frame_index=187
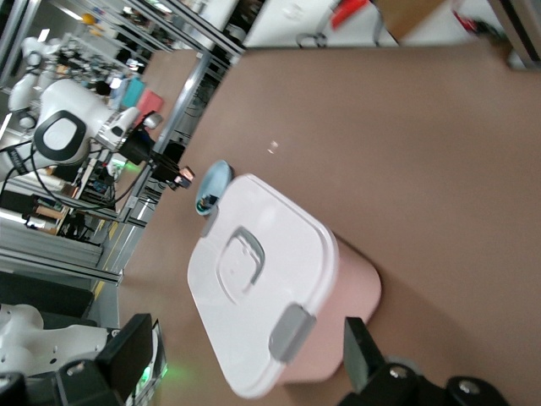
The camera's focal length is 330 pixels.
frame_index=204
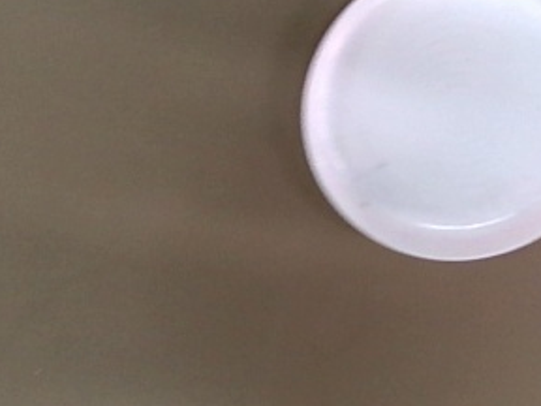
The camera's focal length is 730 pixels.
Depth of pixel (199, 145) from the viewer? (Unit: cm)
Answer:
about 45.3 cm
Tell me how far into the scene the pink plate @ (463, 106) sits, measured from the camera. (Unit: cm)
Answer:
about 42.5 cm
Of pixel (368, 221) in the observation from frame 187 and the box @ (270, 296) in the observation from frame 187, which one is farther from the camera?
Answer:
pixel (368, 221) in the observation from frame 187
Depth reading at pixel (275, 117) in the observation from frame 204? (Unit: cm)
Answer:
about 44.1 cm
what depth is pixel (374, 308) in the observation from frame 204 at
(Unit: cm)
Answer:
about 48.5 cm
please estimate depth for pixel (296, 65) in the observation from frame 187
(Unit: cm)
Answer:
about 93.4 cm
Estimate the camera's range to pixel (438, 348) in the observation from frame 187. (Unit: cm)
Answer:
about 38.6 cm
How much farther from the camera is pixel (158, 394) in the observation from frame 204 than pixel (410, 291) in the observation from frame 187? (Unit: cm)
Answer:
9.0 cm
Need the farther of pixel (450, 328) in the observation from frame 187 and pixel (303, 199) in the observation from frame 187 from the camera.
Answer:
pixel (303, 199) in the observation from frame 187
